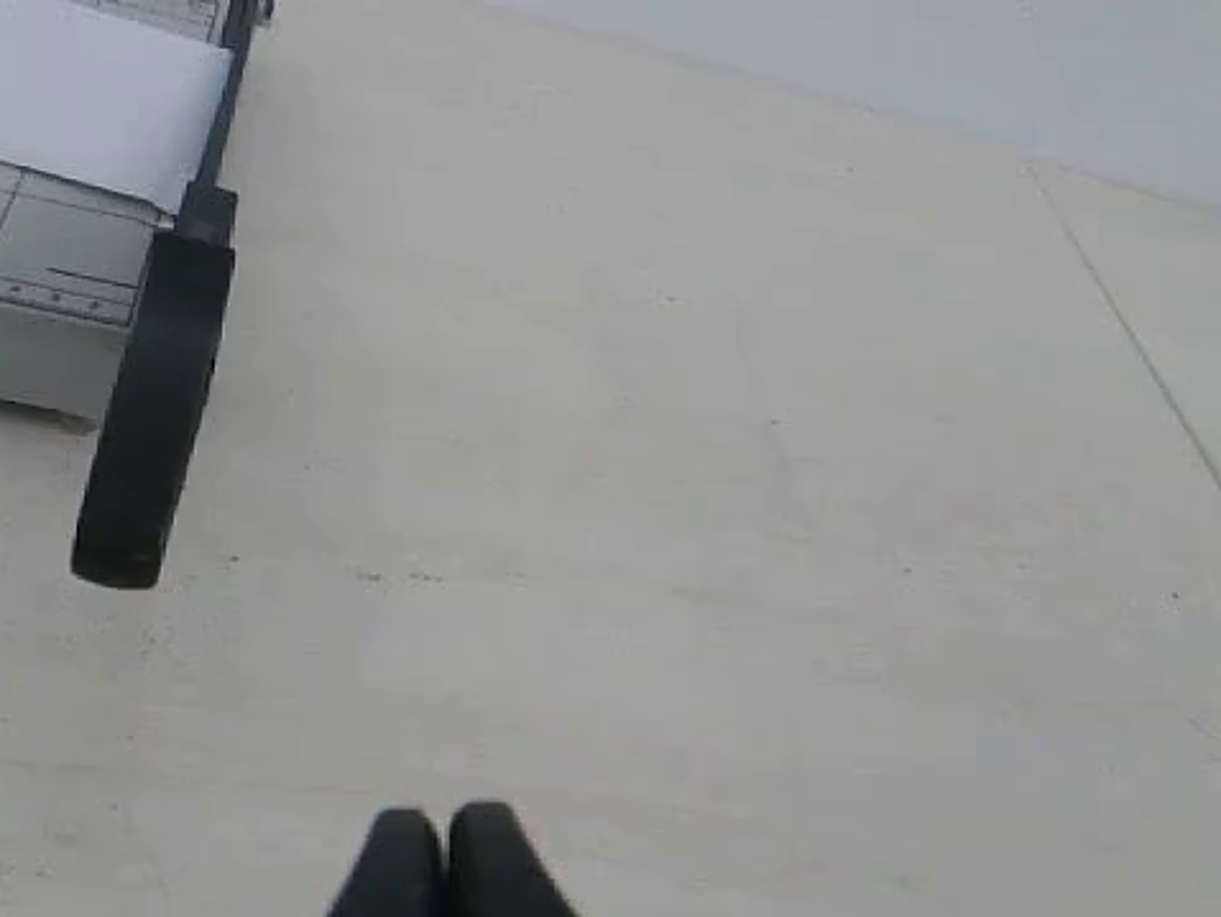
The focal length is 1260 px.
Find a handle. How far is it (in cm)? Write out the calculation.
Position in the image: (159, 422)
Edge pixels: (114, 400), (200, 424)
Size in the image = √((200 - 114)² + (424 - 400)²) = 89 px
Real size ≈ 1.9 cm
Distance = focal length · real size / size in the image = 1260 · 1.9 / 89 = 26.9 cm
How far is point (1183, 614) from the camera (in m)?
0.426
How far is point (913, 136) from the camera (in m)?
0.664
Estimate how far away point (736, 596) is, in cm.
37.5
